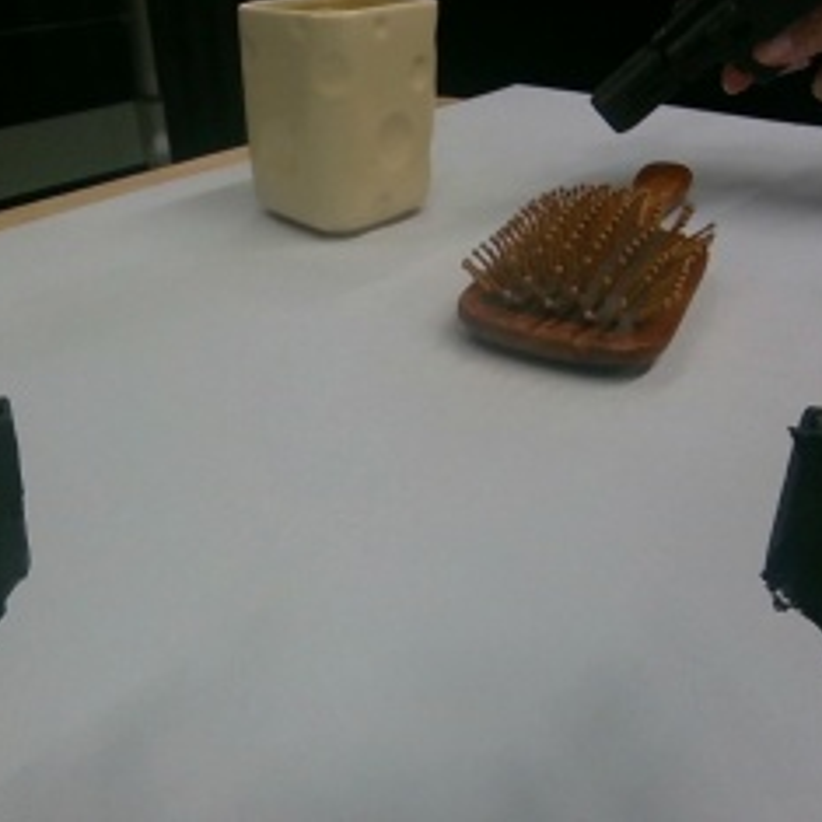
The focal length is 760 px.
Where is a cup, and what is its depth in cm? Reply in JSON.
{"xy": [337, 43], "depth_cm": 35.3}
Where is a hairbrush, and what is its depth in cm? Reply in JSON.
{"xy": [589, 267], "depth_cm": 29.9}
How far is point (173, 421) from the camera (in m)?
0.273
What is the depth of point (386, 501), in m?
0.231
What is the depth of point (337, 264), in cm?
38.6
